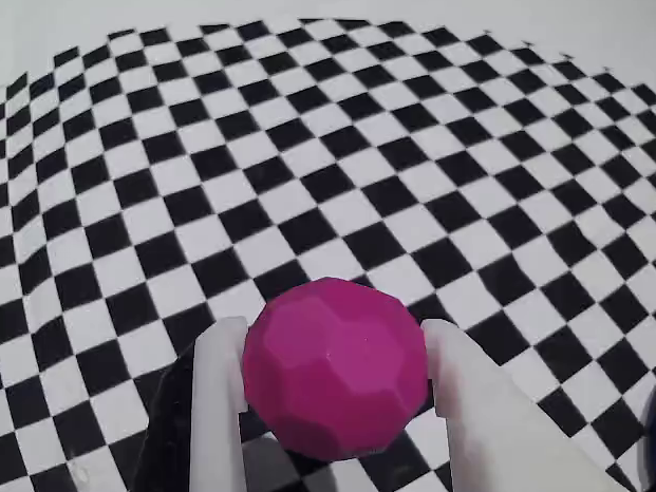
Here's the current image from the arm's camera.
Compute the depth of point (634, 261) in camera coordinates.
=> 234 millimeters.
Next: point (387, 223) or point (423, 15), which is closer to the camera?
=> Point (387, 223).
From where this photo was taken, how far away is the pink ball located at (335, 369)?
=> 99 millimeters.
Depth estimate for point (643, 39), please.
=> 354 millimeters.
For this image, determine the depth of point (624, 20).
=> 370 millimeters.
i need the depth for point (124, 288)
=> 225 millimeters.
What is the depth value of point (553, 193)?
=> 257 millimeters.
